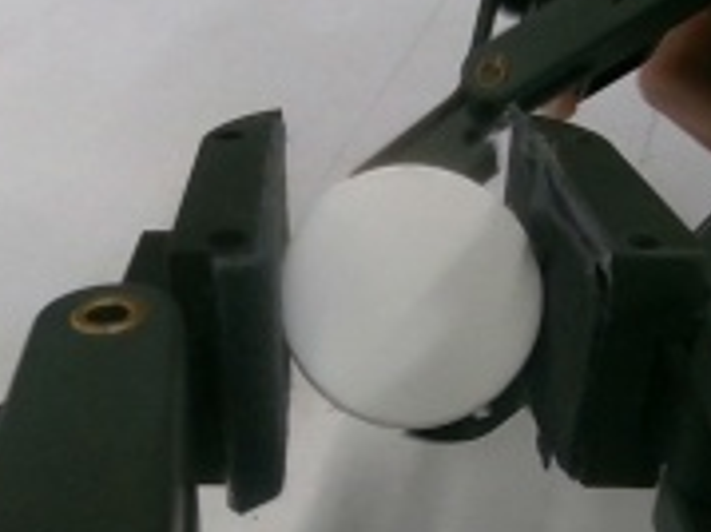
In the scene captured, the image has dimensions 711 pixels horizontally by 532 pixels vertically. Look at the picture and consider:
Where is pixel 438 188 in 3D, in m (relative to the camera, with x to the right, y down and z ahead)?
(0.010, -0.009, 0.101)

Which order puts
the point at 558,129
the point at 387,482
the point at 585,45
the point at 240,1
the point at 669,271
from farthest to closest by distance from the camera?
the point at 240,1, the point at 387,482, the point at 585,45, the point at 558,129, the point at 669,271

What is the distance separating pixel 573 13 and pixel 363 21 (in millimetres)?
191

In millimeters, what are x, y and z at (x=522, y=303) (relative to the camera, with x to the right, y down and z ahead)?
(19, 4, 98)

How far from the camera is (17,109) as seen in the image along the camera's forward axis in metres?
0.25

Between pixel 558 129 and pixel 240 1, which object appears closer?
pixel 558 129

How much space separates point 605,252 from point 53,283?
170mm

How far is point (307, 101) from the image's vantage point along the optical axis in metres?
0.29

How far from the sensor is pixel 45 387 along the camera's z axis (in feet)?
0.22

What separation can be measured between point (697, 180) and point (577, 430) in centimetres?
24.7

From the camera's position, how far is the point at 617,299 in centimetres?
8.2

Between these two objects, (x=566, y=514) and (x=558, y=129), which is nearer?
(x=558, y=129)

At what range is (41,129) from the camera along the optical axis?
251mm

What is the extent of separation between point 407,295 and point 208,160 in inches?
1.09

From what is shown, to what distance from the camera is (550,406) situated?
0.10 meters

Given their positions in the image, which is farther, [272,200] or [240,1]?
[240,1]

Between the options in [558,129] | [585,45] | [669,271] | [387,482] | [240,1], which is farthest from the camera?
[240,1]

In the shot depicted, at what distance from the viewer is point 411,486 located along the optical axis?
0.21 metres

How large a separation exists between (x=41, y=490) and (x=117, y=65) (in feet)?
0.79

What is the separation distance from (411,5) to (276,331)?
276mm

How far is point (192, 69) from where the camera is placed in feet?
0.93

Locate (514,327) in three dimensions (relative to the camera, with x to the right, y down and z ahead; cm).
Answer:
(1.8, 0.7, 9.8)

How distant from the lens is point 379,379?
9.6 cm
